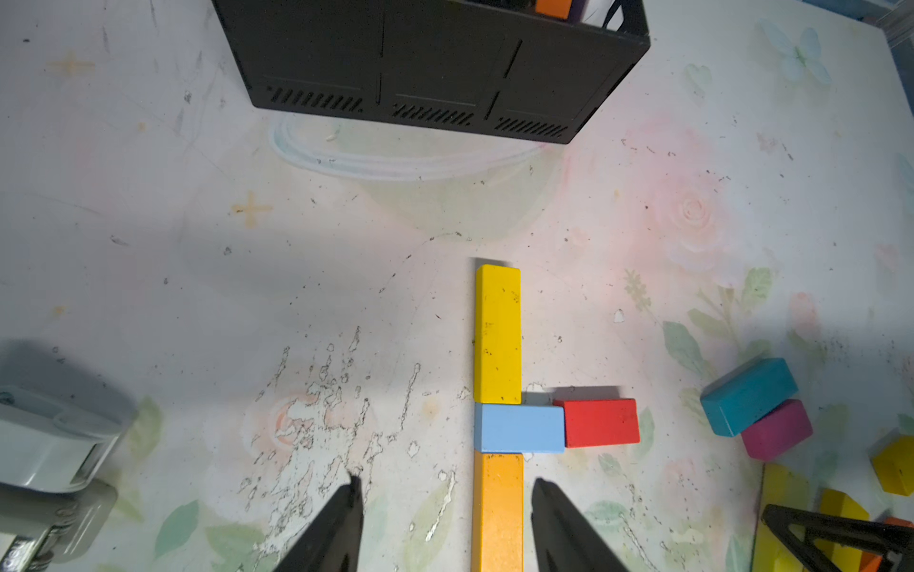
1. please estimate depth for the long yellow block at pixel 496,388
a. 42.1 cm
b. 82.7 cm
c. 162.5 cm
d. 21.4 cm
d
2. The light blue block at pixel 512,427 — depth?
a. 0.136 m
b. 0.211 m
b
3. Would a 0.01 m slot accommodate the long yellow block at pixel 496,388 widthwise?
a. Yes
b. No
b
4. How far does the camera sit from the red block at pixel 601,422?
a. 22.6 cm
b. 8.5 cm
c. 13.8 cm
a
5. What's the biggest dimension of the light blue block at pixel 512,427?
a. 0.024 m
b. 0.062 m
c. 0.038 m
b
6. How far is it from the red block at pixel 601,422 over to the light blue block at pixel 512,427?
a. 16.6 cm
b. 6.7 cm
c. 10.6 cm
b
